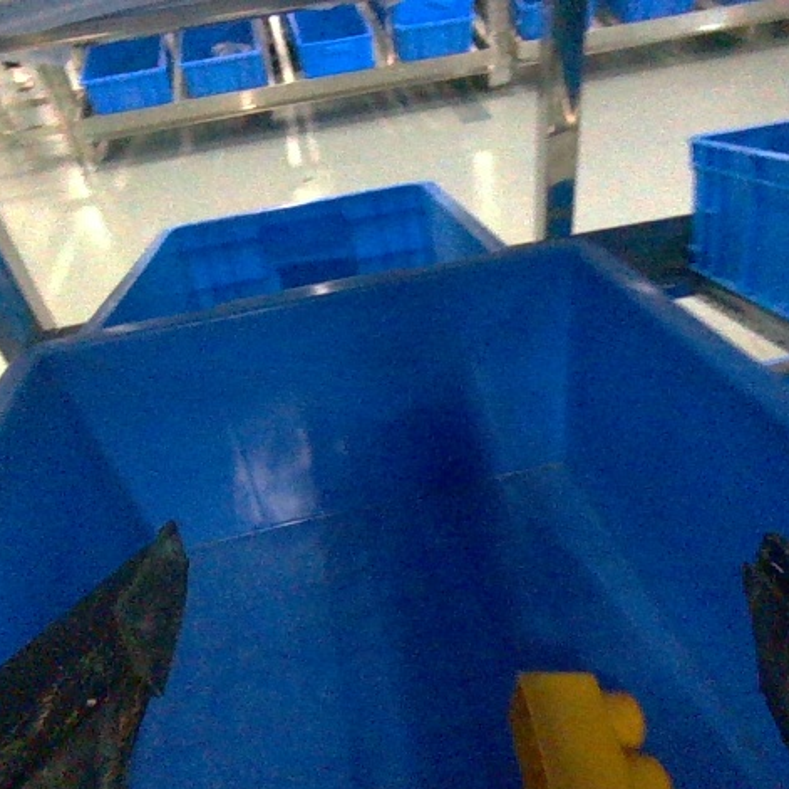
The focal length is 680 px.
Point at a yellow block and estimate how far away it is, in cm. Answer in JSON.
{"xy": [583, 746], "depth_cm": 27.2}
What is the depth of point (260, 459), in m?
0.462
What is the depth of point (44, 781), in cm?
6.6
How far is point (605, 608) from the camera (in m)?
0.394
